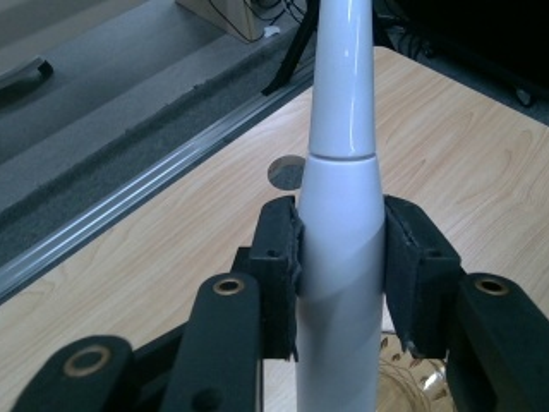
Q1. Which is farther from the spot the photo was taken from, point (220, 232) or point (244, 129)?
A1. point (244, 129)

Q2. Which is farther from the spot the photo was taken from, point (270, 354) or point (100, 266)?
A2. point (100, 266)

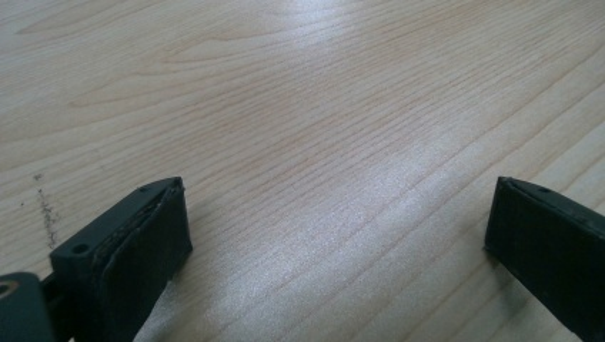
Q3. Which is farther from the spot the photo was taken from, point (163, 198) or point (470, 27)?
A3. point (470, 27)

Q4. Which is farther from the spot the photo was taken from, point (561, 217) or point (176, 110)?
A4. point (176, 110)

